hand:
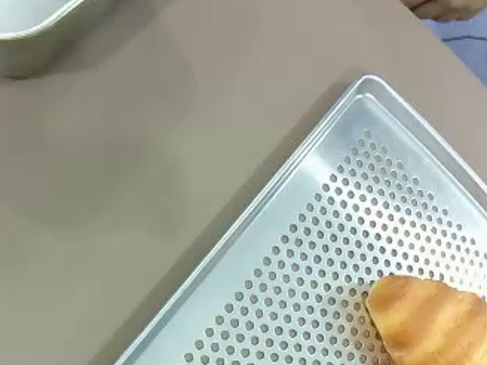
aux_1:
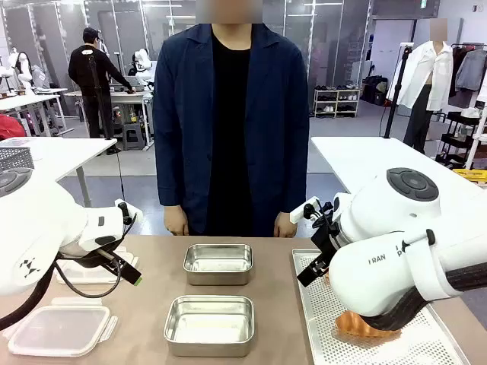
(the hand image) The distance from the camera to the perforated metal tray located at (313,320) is 27.7 centimeters.
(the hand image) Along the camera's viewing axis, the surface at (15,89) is 26.7 centimeters out.
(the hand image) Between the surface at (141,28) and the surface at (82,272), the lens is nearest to the surface at (82,272).
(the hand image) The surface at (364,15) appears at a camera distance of 34.7 centimeters.
